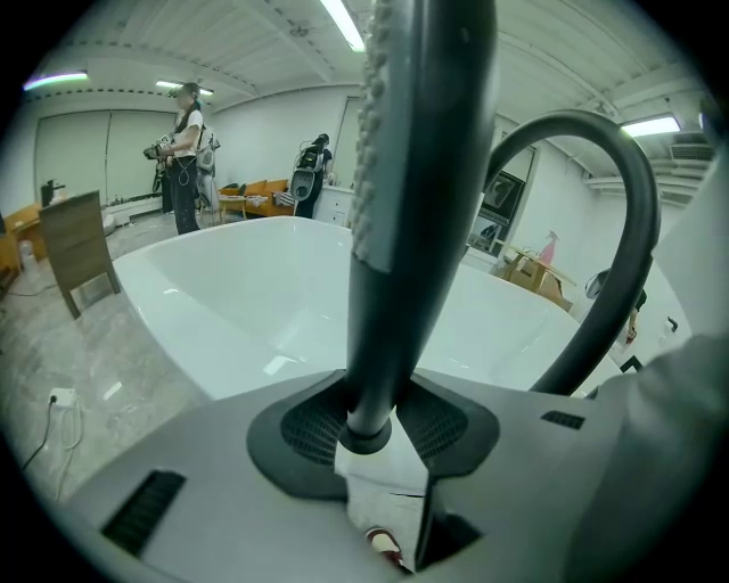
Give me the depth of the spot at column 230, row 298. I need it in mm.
about 471mm
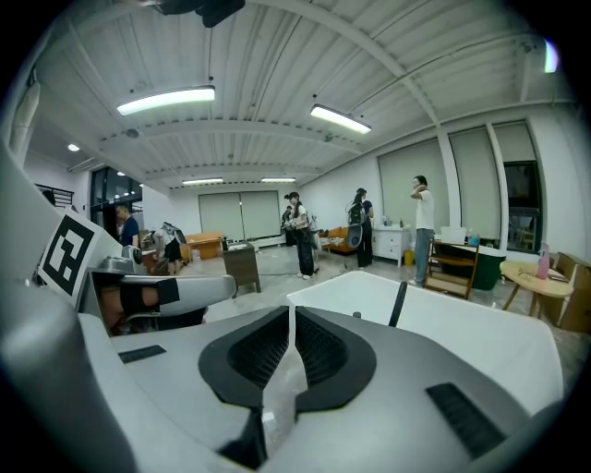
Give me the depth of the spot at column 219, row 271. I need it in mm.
about 3152mm
